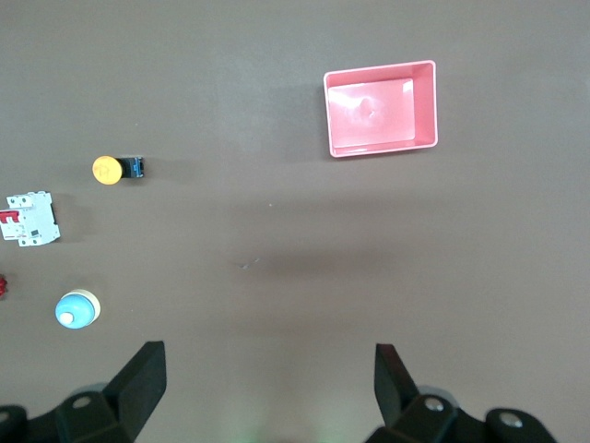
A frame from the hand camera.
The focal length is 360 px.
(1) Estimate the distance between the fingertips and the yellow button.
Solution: 42.0 cm.
